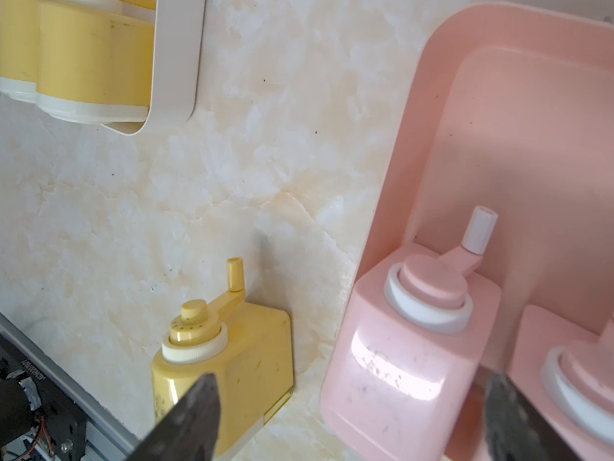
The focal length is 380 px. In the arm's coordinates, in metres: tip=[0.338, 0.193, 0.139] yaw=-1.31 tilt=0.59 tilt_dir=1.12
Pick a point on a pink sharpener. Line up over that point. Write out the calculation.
Pink sharpener: pixel (404, 371)
Where the gripper would land: (416, 318)
Offset right in the picture: about -0.003 m
Offset up in the picture: about -0.018 m
Picture right, in the arm's axes = (cos(yaw), sin(yaw)) = (cos(-1.31), sin(-1.31)) = (0.258, -0.966)
Picture up, in the arm's axes = (-sin(yaw), cos(yaw)) = (0.966, 0.258)
Move = offset right * picture right + offset up * picture up = -0.003 * (0.258, -0.966) + (-0.018) * (0.966, 0.258) = (-0.018, -0.002) m
Target = tip + move = (0.338, 0.193) + (-0.018, -0.002) = (0.320, 0.191) m
Length of the move = sqrt((-0.018)^2 + (-0.002)^2) = 0.018 m
Lined up to begin with (within 0.02 m)? 0.018 < 0.02, so yes
